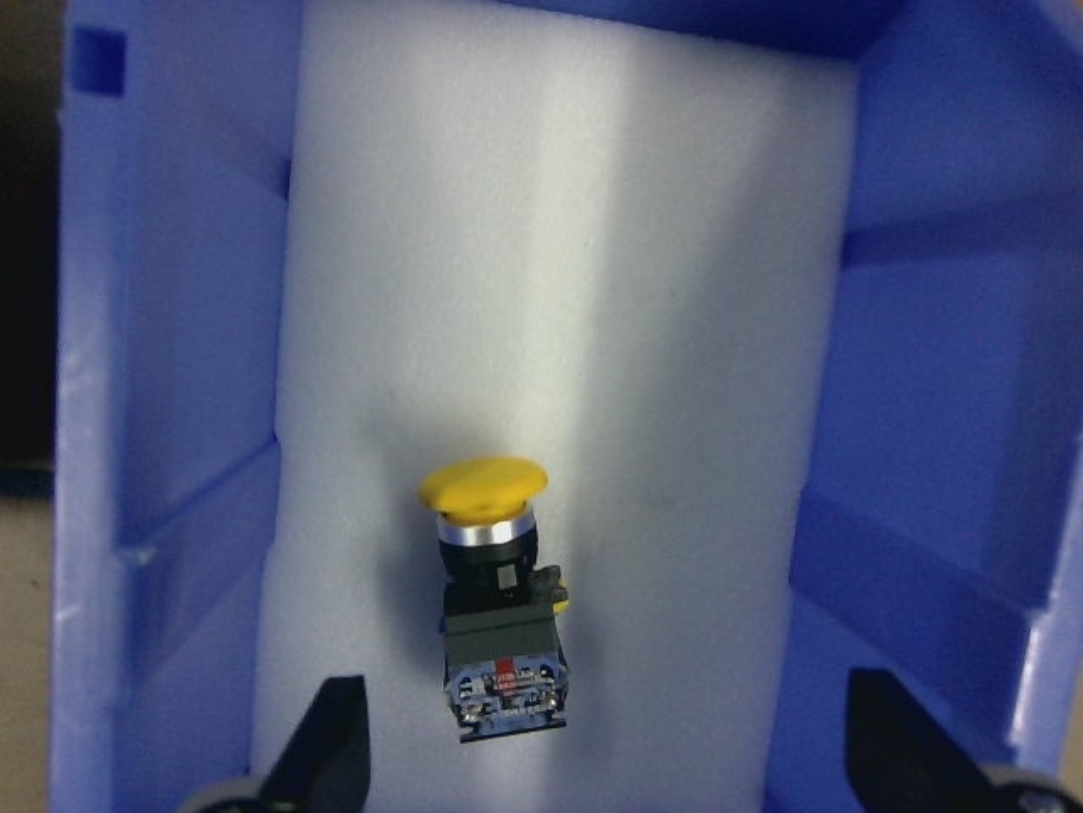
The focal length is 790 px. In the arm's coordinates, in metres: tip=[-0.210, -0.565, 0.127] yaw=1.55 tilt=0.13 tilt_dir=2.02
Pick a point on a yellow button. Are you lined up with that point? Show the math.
Yellow button: pixel (486, 490)
Where the gripper would land: (556, 586)
Error right in the image ≈ -0.020 m
Error up in the image ≈ 0.031 m
Image right, in the arm's axes = (cos(yaw), sin(yaw)) = (cos(1.55), sin(1.55)) = (0.021, 1.000)
Image up, in the arm's axes = (-sin(yaw), cos(yaw)) = (-1.000, 0.021)
Move = error right × image right + error up × image up = -0.020 × (0.021, 1.000) + 0.031 × (-1.000, 0.021) = (-0.031, -0.019) m
Goal = tip + move = (-0.210, -0.565) + (-0.031, -0.019) = (-0.241, -0.584) m
Length of the move = √((-0.031)² + (-0.019)²) = 0.036 m
Lined up (within 0.02 m)? 0.036 ≥ 0.02, so no
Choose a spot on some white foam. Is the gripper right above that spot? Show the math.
White foam: pixel (566, 224)
Where the gripper would land: (556, 586)
Error right in the image ≈ 0.009 m
Error up in the image ≈ 0.110 m
Image right, in the arm's axes = (cos(yaw), sin(yaw)) = (cos(1.55), sin(1.55)) = (0.021, 1.000)
Image up, in the arm's axes = (-sin(yaw), cos(yaw)) = (-1.000, 0.021)
Move = error right × image right + error up × image up = 0.009 × (0.021, 1.000) + 0.110 × (-1.000, 0.021) = (-0.110, 0.011) m
Goal = tip + move = (-0.210, -0.565) + (-0.110, 0.011) = (-0.320, -0.554) m
Length of the move = √((-0.110)² + 0.011²) = 0.111 m
Lined up (within 0.02 m)? 0.111 ≥ 0.02, so no
